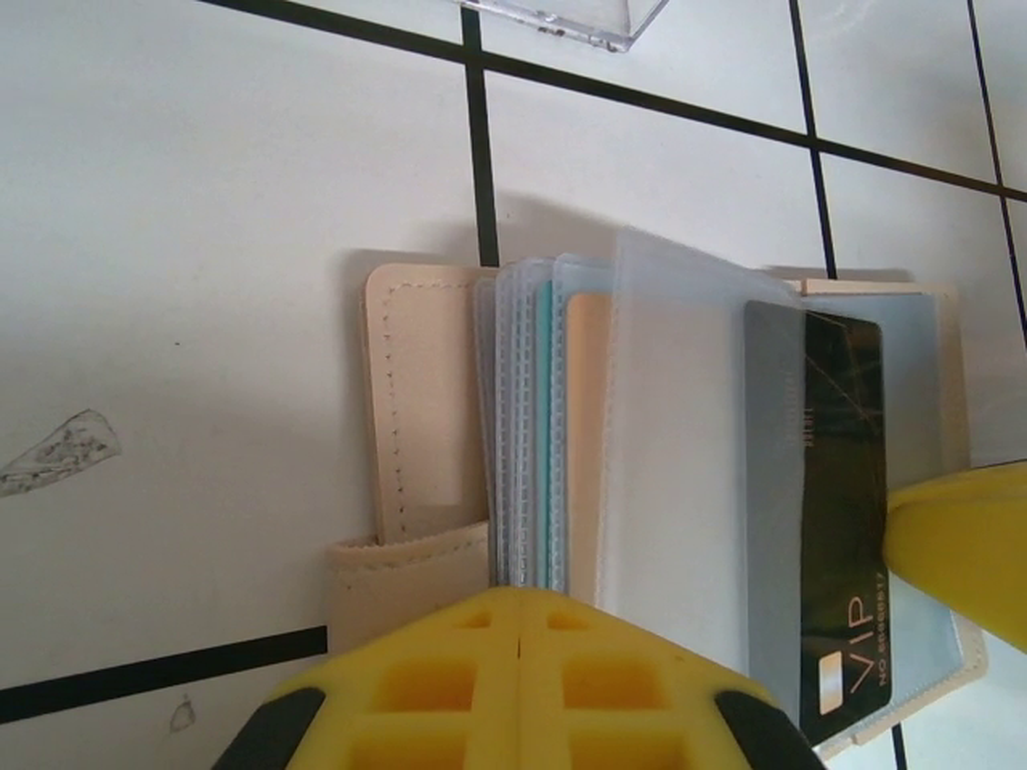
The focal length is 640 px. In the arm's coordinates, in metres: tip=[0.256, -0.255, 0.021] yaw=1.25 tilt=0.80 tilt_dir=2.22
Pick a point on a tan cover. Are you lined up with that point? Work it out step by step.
Tan cover: pixel (426, 409)
Spot straight below the gripper: (479, 606)
Offset right in the image ≈ -0.011 m
Offset up in the image ≈ 0.032 m
Image right, in the arm's axes = (cos(yaw), sin(yaw)) = (cos(1.25), sin(1.25)) = (0.315, 0.949)
Image up, in the arm's axes = (-sin(yaw), cos(yaw)) = (-0.949, 0.315)
Move = offset right * image right + offset up * image up = -0.011 * (0.315, 0.949) + 0.032 * (-0.949, 0.315) = (-0.034, 0.000) m
Target = tip + move = (0.256, -0.255) + (-0.034, 0.000) = (0.222, -0.255) m
Length of the move = sqrt((-0.034)^2 + 0.000^2) = 0.034 m
Lined up (within 0.02 m)? 0.034 >= 0.02, so no
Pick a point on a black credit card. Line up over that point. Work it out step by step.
Black credit card: pixel (843, 514)
Spot straight below the gripper: (479, 606)
Offset right in the image ≈ 0.077 m
Offset up in the image ≈ 0.014 m
Image right, in the arm's axes = (cos(yaw), sin(yaw)) = (cos(1.25), sin(1.25)) = (0.315, 0.949)
Image up, in the arm's axes = (-sin(yaw), cos(yaw)) = (-0.949, 0.315)
Move = offset right * image right + offset up * image up = 0.077 * (0.315, 0.949) + 0.014 * (-0.949, 0.315) = (0.011, 0.077) m
Target = tip + move = (0.256, -0.255) + (0.011, 0.077) = (0.267, -0.178) m
Length of the move = sqrt(0.011^2 + 0.077^2) = 0.078 m
Lined up already (within 0.02 m)? 0.078 >= 0.02, so no
